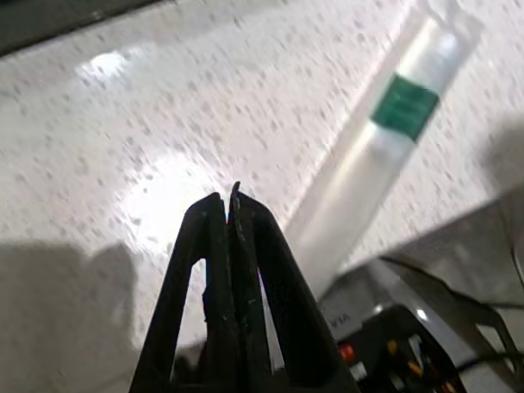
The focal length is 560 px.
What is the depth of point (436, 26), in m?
0.299
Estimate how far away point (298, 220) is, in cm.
28.1
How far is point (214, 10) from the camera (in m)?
0.282
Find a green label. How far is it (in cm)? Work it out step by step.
Position in the image: (407, 105)
Edge pixels: (393, 130), (418, 85)
Apparent span = √((418 − 393)² + (130 − 85)²) = 51 px
Real span ≈ 2.7 cm
Depth = focal length × real span ÷ apparent span = 560 × 2.7 ÷ 51 = 29.6 cm
